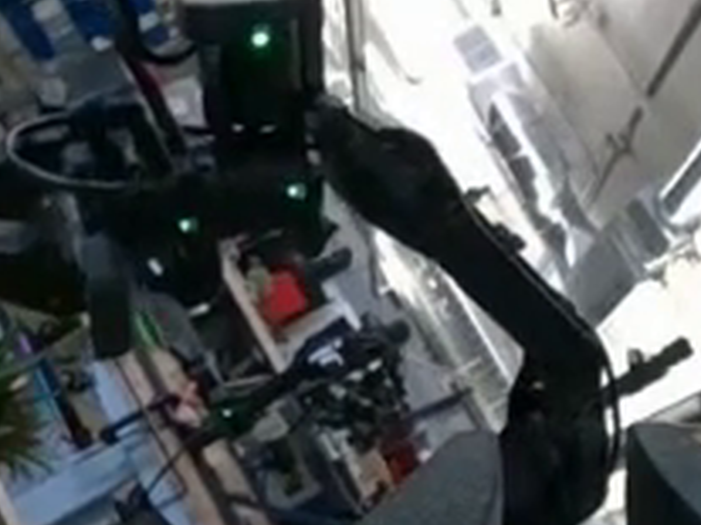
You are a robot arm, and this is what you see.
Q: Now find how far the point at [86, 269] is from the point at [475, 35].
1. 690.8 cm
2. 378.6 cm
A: 2. 378.6 cm
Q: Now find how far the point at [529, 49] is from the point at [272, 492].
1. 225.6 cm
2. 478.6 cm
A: 1. 225.6 cm
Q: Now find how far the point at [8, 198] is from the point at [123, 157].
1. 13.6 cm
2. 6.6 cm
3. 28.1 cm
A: 2. 6.6 cm
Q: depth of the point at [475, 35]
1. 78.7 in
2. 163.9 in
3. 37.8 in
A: 2. 163.9 in
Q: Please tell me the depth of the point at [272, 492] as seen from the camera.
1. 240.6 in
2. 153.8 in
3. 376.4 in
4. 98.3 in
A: 4. 98.3 in
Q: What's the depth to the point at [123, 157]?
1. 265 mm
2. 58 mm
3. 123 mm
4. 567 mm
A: 4. 567 mm
